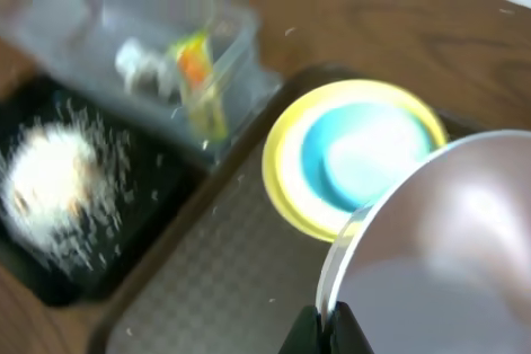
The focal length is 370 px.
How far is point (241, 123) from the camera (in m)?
0.416
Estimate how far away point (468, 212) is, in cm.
13.6
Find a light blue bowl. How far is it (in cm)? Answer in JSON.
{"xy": [368, 142], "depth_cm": 38.7}
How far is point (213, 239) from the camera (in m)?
0.374
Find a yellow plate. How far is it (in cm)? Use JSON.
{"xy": [319, 223], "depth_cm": 36.3}
